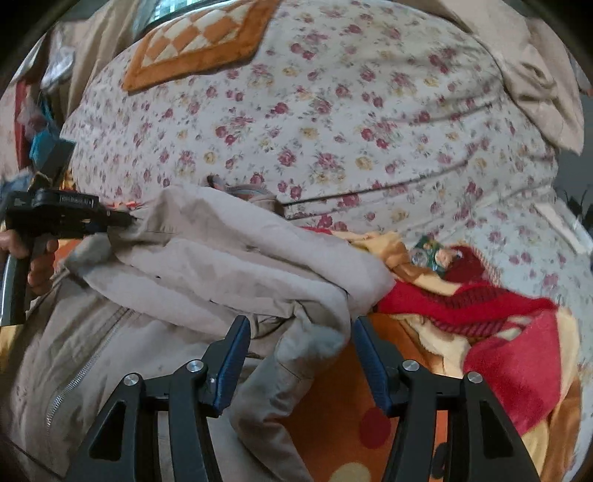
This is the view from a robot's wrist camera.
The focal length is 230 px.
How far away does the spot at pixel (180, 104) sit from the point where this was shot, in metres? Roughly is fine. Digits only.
0.35
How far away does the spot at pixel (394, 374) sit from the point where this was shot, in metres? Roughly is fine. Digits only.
0.07
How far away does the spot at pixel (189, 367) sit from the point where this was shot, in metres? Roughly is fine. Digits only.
0.07
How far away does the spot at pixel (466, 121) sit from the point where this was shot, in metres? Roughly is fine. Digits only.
0.27
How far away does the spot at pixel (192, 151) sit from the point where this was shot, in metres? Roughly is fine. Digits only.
0.36
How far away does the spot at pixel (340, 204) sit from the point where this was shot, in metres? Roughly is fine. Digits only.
0.34
